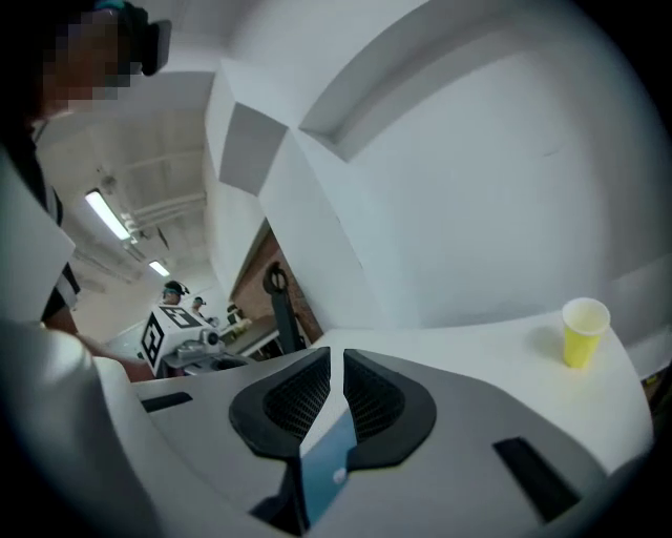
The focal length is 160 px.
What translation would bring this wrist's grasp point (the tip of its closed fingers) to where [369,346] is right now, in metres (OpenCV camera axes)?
(0.097, 0.166, 0.318)

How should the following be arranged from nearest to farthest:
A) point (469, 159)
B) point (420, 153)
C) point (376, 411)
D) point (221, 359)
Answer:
point (376, 411), point (221, 359), point (469, 159), point (420, 153)

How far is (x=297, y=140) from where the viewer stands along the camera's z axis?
1.361 feet

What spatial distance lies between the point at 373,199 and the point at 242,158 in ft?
1.770

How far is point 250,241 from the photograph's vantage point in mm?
1133

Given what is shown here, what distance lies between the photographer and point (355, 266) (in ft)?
1.503

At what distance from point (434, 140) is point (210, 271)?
527.0cm

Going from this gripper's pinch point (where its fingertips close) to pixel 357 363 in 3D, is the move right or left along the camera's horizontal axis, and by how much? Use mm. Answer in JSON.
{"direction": "right", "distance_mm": 19}

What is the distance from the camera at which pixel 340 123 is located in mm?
459

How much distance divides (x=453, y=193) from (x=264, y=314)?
2459 millimetres

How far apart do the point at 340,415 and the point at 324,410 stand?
0.043 m

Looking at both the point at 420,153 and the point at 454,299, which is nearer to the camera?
the point at 420,153

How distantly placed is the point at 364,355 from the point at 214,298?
5.170 metres

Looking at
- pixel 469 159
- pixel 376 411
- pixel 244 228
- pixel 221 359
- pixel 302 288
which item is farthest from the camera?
pixel 244 228

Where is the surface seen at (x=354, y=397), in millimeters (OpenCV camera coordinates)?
(11, 86, 89)

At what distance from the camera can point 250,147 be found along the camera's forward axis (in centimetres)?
45.9

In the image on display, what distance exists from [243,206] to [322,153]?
85.1cm

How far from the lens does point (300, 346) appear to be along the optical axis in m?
0.696

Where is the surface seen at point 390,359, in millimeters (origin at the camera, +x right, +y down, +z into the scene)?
(31, 54, 85)

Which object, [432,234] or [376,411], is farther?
[432,234]

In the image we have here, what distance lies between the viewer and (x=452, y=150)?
0.309 metres

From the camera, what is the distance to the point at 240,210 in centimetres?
107.0

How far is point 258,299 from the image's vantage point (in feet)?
6.784

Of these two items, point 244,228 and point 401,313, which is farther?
point 244,228

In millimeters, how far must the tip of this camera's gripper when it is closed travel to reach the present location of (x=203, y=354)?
182

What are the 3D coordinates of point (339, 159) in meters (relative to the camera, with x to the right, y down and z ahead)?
(0.008, -0.404, 0.513)

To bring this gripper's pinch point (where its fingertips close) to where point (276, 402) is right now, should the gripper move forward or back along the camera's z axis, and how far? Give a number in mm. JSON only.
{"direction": "back", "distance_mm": 49}
